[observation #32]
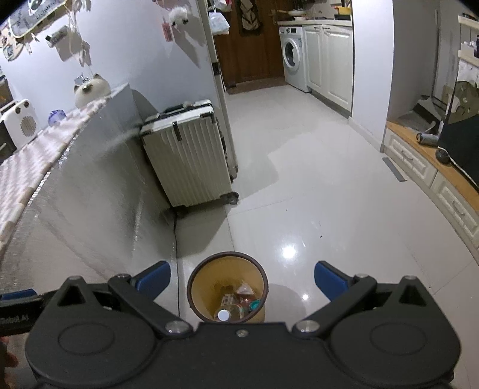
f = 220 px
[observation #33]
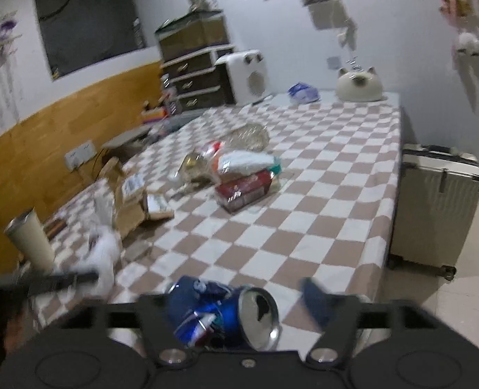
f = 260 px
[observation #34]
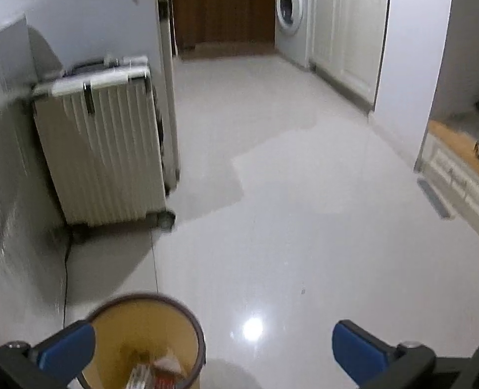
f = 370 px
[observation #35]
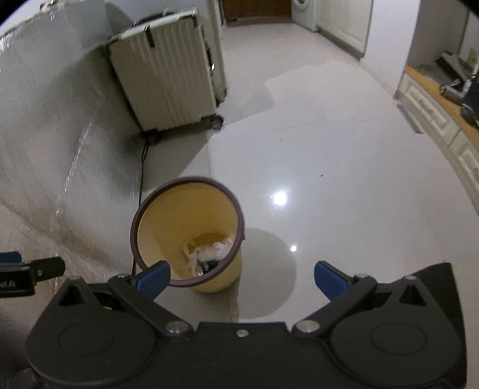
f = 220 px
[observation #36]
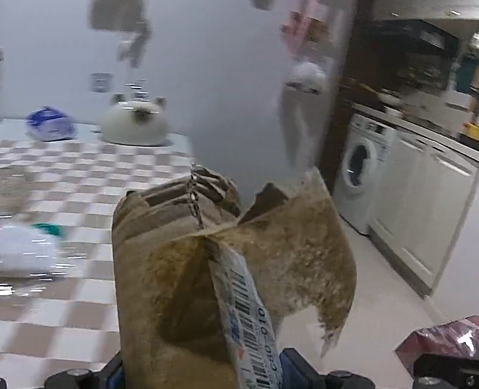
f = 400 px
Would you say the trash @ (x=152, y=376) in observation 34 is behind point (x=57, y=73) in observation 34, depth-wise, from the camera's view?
Nope
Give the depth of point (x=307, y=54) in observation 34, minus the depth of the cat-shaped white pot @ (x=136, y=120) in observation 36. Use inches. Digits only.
61.8
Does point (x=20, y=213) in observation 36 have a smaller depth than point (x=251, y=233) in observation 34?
Yep
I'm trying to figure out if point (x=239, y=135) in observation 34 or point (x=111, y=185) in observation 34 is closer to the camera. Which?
point (x=111, y=185) in observation 34
